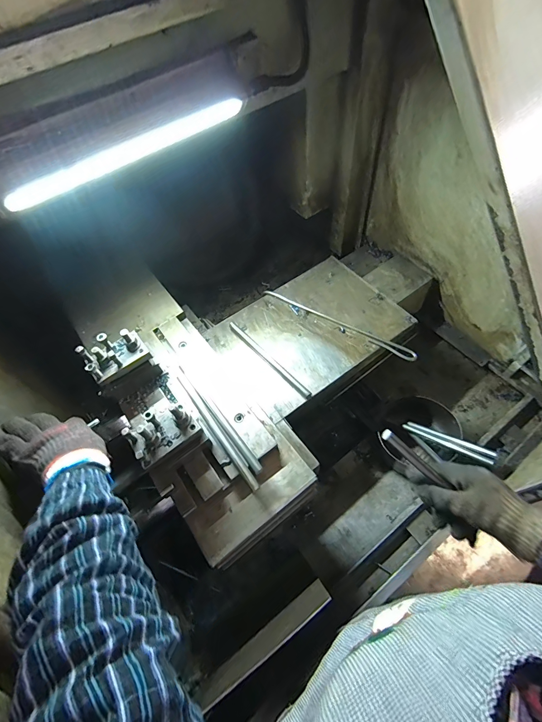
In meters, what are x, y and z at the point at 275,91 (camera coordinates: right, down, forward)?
(0.008, -0.500, 0.633)

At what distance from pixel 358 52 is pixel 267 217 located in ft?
1.68

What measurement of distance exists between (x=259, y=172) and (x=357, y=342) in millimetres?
632

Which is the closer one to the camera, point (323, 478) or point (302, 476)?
point (302, 476)

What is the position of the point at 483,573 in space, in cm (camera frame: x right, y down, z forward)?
(79.0, 79.2, 126.9)

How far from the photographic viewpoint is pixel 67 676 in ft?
0.72

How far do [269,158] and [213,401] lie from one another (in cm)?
78.6

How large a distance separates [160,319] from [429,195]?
27.01 inches

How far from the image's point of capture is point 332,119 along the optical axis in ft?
2.55

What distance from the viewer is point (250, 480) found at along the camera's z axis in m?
0.52

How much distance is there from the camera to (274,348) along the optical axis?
760mm

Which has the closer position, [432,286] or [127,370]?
[127,370]

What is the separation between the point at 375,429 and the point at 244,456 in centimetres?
46.7

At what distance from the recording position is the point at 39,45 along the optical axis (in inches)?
14.24

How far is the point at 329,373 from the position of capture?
72.1cm

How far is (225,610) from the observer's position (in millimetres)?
721

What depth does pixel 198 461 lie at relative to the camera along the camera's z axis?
0.55m

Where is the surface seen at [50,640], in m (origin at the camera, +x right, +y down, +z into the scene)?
(-0.148, 0.187, 0.228)

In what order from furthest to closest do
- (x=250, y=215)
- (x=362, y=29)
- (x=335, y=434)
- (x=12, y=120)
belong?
(x=250, y=215), (x=335, y=434), (x=362, y=29), (x=12, y=120)

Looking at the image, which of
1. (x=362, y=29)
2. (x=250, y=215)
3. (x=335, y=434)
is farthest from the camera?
(x=250, y=215)

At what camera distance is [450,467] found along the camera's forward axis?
0.47 m

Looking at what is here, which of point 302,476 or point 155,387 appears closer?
point 302,476

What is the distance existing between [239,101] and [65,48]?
24.6 centimetres
